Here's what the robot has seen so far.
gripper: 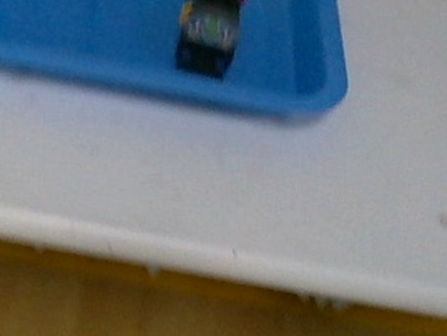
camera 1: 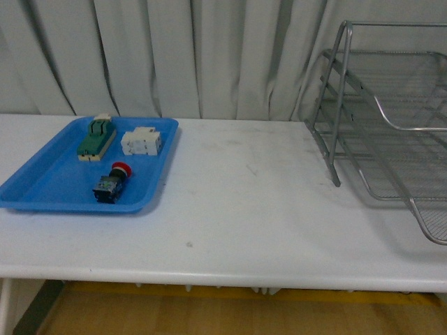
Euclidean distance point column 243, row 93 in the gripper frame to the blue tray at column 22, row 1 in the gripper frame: 17 cm
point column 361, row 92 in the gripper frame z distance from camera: 48 cm
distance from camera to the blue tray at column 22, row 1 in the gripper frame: 44 cm
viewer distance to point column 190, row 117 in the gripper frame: 42 cm
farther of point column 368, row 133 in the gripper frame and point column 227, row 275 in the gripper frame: Point column 368, row 133 in the gripper frame
